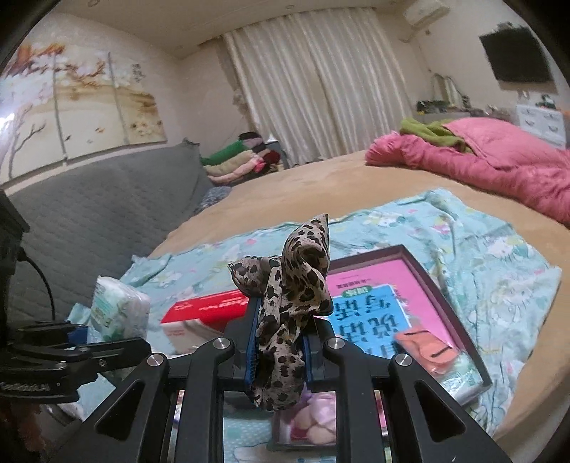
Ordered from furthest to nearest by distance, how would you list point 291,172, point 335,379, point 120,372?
point 291,172 > point 120,372 > point 335,379

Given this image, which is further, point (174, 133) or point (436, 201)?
point (174, 133)

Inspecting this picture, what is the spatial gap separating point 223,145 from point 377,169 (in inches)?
90.23

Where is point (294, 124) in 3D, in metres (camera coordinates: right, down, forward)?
(0.167, -1.549, 2.550)

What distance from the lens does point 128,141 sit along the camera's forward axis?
120.2cm

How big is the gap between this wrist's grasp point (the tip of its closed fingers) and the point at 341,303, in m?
0.23

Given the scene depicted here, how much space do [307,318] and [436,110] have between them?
3.46m

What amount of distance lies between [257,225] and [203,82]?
2849 millimetres

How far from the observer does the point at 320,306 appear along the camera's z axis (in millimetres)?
89

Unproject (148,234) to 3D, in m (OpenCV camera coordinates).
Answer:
(-0.694, -0.049, 1.000)

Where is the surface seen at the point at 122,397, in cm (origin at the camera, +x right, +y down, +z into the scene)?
(-5.0, 4.8, 4.3)

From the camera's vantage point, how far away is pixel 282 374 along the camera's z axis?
8.1 cm

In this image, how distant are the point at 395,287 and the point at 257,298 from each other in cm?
28.7

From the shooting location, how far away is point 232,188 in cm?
183.2

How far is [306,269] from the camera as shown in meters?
0.09

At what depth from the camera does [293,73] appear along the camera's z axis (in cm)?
222.0

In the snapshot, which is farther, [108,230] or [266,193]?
[266,193]

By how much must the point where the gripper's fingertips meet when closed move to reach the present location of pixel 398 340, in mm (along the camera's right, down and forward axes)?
(140, 79, 90)

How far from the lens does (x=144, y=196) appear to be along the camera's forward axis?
1.06m

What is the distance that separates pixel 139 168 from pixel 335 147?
238.1cm

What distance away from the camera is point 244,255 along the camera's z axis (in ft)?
2.04

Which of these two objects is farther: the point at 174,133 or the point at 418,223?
the point at 174,133

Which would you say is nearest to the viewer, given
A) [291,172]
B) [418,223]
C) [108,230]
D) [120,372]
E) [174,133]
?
[120,372]

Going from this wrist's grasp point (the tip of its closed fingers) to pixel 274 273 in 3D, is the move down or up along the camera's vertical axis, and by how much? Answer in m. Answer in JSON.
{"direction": "up", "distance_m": 0.022}

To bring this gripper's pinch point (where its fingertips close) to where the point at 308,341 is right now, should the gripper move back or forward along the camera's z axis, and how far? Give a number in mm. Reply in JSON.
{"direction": "back", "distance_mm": 46}

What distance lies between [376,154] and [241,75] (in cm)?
232.7

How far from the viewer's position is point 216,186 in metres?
1.98
